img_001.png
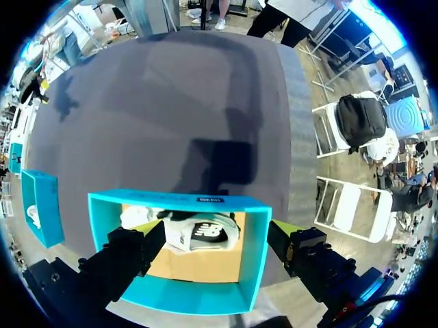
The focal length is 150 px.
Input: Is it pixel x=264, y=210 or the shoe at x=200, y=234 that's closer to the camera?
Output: pixel x=264, y=210
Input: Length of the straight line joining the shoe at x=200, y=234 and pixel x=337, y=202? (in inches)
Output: 67.4
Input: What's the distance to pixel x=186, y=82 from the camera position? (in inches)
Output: 14.9
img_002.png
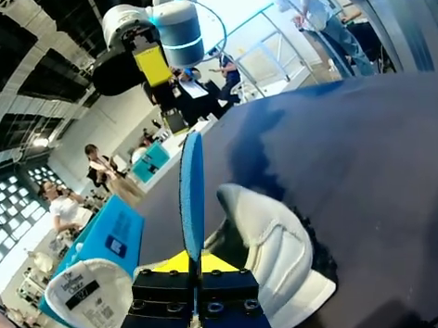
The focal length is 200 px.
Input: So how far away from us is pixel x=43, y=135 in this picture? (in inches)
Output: 225.1
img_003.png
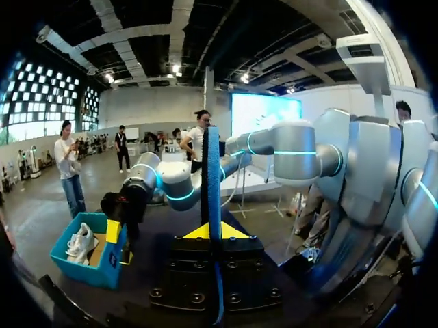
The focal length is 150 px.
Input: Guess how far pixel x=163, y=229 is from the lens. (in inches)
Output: 28.2
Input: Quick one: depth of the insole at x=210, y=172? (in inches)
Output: 3.4
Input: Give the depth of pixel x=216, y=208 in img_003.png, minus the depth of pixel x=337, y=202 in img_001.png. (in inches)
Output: -44.3
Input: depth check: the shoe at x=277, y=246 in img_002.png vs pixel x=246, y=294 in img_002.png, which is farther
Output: shoe at x=277, y=246 in img_002.png
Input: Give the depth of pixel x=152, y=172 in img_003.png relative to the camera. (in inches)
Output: 16.1
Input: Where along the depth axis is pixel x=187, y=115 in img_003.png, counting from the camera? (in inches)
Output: 299.0
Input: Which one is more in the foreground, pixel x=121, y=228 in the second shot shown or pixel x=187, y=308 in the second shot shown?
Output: pixel x=187, y=308 in the second shot shown
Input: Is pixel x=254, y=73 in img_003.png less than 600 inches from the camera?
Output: Yes
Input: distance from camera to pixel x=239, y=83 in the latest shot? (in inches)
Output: 296.1
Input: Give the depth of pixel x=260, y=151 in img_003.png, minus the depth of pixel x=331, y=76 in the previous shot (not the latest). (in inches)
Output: -57.8
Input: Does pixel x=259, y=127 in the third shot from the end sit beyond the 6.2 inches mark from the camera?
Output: Yes
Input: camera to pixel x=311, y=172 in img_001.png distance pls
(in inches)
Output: 15.7
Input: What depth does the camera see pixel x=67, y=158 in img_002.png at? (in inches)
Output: 245.0
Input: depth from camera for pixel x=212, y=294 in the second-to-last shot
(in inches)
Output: 2.7
